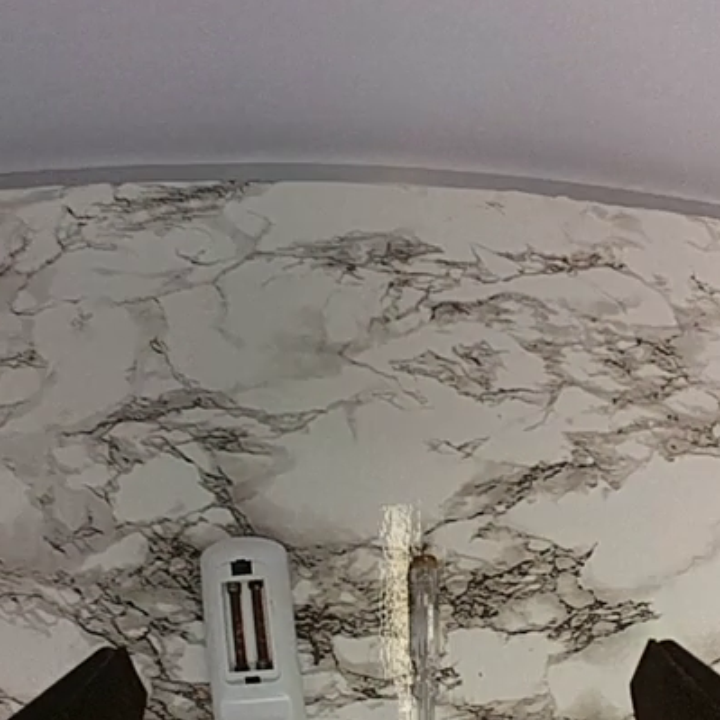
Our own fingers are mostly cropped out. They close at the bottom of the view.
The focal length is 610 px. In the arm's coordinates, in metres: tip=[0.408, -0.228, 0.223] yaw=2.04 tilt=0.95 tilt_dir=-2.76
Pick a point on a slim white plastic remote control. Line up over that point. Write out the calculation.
Slim white plastic remote control: at (248, 601)
Where the gripper would land: (341, 693)
Error right in the image: about -0.047 m
Error up in the image: about 0.044 m
Image right, in the arm's axes = (cos(yaw), sin(yaw)) = (cos(2.04), sin(2.04)) = (-0.452, 0.892)
Image up, in the arm's axes = (-sin(yaw), cos(yaw)) = (-0.892, -0.452)
Move = error right * image right + error up * image up = -0.047 * (-0.452, 0.892) + 0.044 * (-0.892, -0.452) = (-0.018, -0.062) m
Target = tip + move = (0.408, -0.228) + (-0.018, -0.062) = (0.390, -0.290) m
Distance to move = sqrt((-0.018)^2 + (-0.062)^2) = 0.065 m
Already lined up (within 0.02 m)? 0.065 >= 0.02, so no
